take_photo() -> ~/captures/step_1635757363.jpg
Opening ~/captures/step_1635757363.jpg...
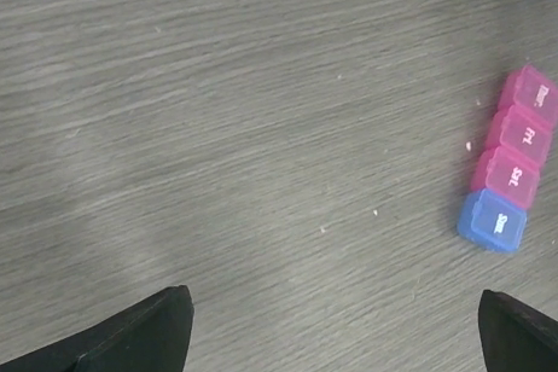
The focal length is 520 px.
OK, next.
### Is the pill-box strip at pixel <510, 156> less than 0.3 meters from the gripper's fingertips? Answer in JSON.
{"estimate": true}

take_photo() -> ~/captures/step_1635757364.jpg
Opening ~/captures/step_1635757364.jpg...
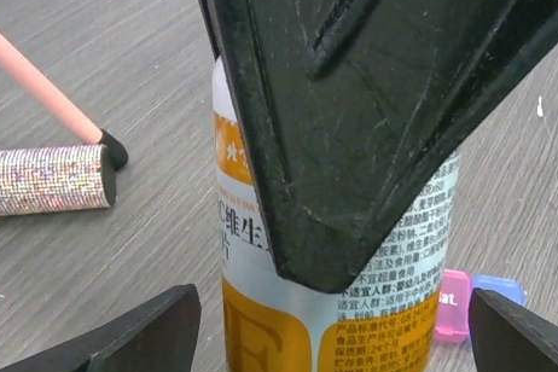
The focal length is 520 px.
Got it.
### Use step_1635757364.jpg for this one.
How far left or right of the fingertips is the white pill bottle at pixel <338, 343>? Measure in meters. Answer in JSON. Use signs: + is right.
{"right_m": 0.002}

